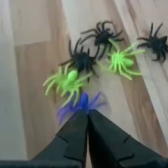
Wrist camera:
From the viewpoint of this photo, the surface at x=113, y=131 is 8 cm away.
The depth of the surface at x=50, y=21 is 16 cm.
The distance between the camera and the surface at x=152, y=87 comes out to 15 cm.
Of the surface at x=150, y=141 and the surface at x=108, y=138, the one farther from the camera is the surface at x=150, y=141.
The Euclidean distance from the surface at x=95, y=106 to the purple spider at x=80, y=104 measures 1 cm.
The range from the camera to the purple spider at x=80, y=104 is 14 cm.
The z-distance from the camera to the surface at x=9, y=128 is 13 cm.
